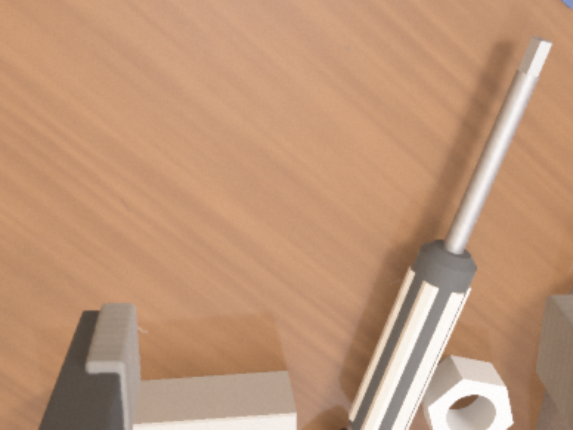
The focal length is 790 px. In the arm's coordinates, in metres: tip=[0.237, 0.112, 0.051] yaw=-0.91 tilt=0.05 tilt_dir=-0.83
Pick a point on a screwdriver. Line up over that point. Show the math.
Screwdriver: at (439, 280)
Where the gripper would land: (265, 120)
Gap right in the picture ≈ 0.050 m
Gap up in the picture ≈ -0.046 m
Picture right, in the arm's axes = (cos(yaw), sin(yaw)) = (cos(-0.91), sin(-0.91)) = (0.614, -0.790)
Picture up, in the arm's axes = (-sin(yaw), cos(yaw)) = (0.790, 0.614)
Move = gap right × picture right + gap up × picture up = 0.050 × (0.614, -0.790) + (-0.046) × (0.790, 0.614) = (-0.006, -0.068) m
New position = tip + move = (0.237, 0.112) + (-0.006, -0.068) = (0.231, 0.044) m
Length of the move = √((-0.006)² + (-0.068)²) = 0.068 m
Already lined up (within 0.02 m)? 0.068 ≥ 0.02, so no
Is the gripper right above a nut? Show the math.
Nut: at (461, 383)
Where the gripper would land: (265, 120)
Gap right in the picture ≈ 0.061 m
Gap up in the picture ≈ -0.086 m
Picture right, in the arm's axes = (cos(yaw), sin(yaw)) = (cos(-0.91), sin(-0.91)) = (0.614, -0.790)
Picture up, in the arm's axes = (-sin(yaw), cos(yaw)) = (0.790, 0.614)
Move = gap right × picture right + gap up × picture up = 0.061 × (0.614, -0.790) + (-0.086) × (0.790, 0.614) = (-0.030, -0.101) m
New position = tip + move = (0.237, 0.112) + (-0.030, -0.101) = (0.207, 0.011) m
Length of the move = √((-0.030)² + (-0.101)²) = 0.105 m
Lined up (within 0.02 m)? 0.105 ≥ 0.02, so no
